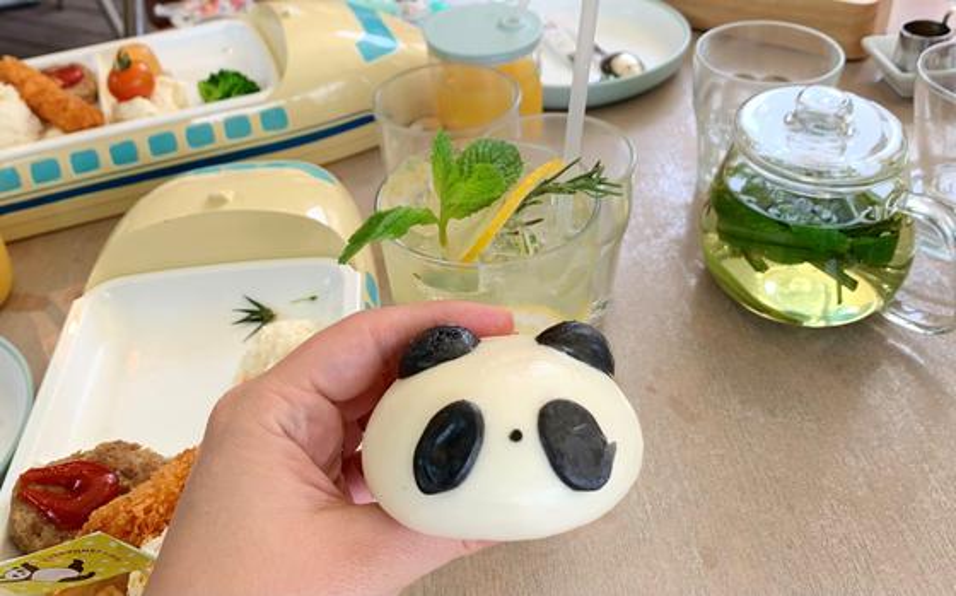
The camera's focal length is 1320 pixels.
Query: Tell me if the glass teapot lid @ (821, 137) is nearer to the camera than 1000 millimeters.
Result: yep
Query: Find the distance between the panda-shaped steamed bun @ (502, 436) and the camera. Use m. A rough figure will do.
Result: 0.37 meters
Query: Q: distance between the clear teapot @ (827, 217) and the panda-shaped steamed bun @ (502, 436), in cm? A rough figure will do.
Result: 20 centimeters
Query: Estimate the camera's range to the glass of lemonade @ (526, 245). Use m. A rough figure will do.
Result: 0.50 meters
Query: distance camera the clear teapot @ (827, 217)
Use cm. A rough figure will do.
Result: 51 centimeters
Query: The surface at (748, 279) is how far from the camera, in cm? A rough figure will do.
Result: 54 centimeters
